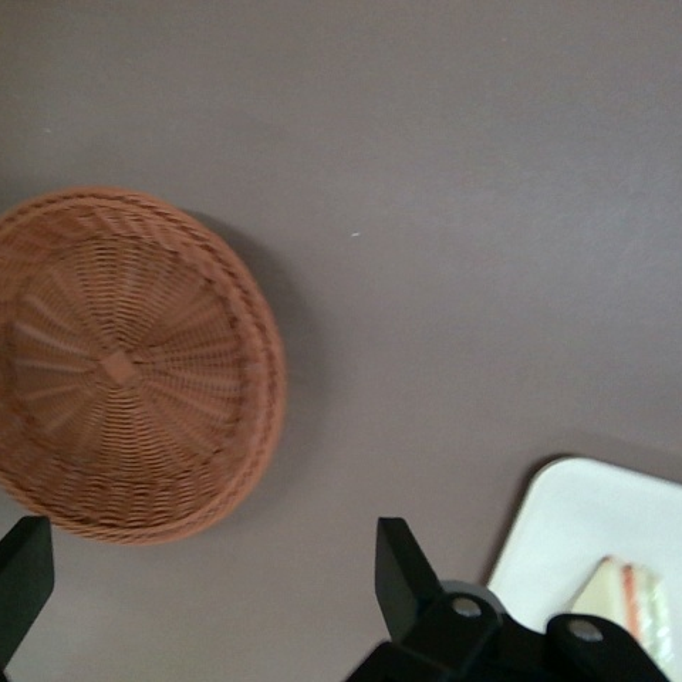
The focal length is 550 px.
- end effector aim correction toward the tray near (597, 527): right: 0.286 m / down: 0.137 m
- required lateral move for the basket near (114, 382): left
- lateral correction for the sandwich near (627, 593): right
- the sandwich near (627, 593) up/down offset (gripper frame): down: 0.189 m
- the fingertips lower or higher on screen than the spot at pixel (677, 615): higher
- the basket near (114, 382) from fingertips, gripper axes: left: 0.112 m / down: 0.030 m / forward: 0.313 m
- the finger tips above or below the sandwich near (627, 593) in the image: above
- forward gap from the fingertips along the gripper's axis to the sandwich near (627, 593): 0.249 m
